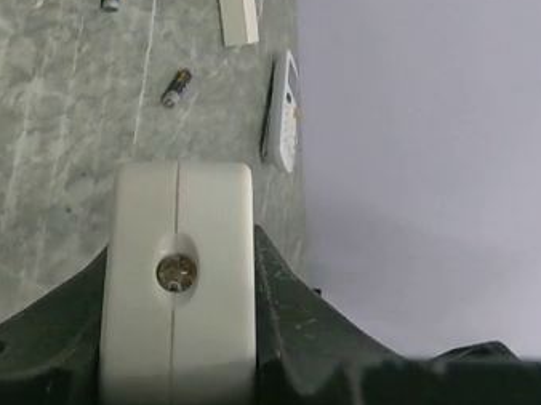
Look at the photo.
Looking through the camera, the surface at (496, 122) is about 788 mm away.
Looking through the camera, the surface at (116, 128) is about 366 mm away.
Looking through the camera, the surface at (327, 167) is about 852 mm away.
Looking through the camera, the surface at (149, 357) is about 83 mm away.
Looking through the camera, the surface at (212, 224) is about 92 mm away.
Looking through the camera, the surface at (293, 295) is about 103 mm away.
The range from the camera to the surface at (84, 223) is 334 mm.
